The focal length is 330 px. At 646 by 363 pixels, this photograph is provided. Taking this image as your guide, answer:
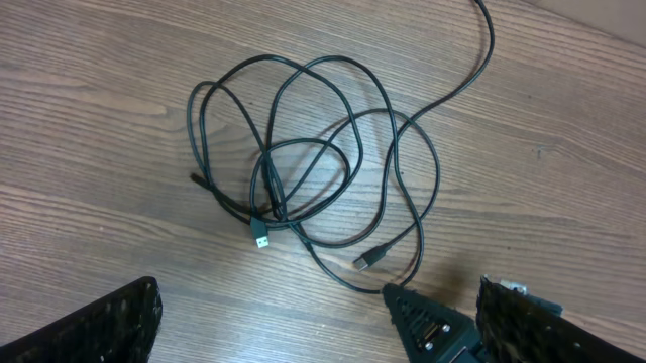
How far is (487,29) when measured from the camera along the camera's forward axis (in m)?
0.411

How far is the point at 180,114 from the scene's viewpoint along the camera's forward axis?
0.360 metres

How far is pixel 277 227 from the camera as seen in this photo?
377 mm

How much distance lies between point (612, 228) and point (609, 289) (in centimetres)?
8.8

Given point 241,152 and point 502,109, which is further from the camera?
point 502,109

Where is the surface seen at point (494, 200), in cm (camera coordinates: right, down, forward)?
(22.0, 2.4, 42.4)

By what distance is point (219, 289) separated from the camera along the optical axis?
375 mm

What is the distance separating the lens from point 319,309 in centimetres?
39.4

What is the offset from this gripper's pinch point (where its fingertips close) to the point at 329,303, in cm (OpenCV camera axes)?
(0.8, 11.3, 30.0)

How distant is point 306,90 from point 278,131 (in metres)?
0.058

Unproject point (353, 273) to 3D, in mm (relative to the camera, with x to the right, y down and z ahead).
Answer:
(36, 112, 399)

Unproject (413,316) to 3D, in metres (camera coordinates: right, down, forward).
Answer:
(0.081, 0.122, 0.297)

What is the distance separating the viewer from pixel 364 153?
1.293 ft

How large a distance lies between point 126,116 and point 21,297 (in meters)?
0.221

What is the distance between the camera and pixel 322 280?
39.3cm

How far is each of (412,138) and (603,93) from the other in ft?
0.925

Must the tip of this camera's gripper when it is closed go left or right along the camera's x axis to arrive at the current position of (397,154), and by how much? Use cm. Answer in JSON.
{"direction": "right", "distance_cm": 8.9}

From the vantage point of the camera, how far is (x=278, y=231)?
1.254ft

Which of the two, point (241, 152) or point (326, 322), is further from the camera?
point (326, 322)

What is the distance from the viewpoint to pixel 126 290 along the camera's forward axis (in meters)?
0.080

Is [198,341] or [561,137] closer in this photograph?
[198,341]

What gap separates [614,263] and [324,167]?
435 millimetres

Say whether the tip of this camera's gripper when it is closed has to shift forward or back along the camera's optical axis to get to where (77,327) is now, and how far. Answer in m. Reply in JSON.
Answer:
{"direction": "back", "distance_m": 0.032}

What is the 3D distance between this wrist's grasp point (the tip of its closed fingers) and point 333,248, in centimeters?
29.2

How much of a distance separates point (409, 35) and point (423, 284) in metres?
0.309
